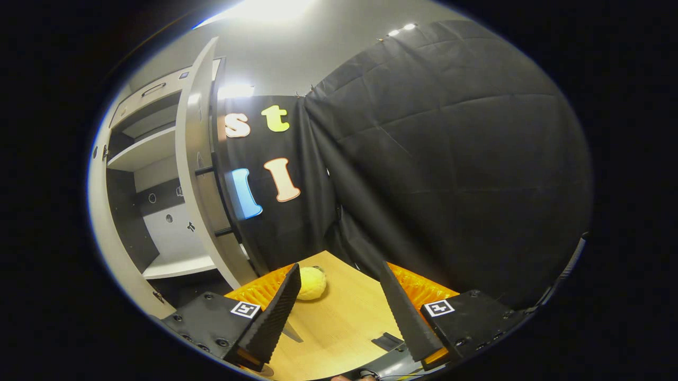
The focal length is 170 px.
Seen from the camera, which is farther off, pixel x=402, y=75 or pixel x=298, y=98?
pixel x=298, y=98
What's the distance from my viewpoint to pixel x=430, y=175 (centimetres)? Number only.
62.2
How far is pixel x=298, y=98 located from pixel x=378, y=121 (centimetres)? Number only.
93.4
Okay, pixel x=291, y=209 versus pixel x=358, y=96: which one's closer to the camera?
pixel x=358, y=96
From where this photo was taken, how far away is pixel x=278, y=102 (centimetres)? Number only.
110.6
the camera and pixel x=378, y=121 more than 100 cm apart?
no
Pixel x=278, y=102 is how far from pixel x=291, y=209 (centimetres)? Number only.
96.8
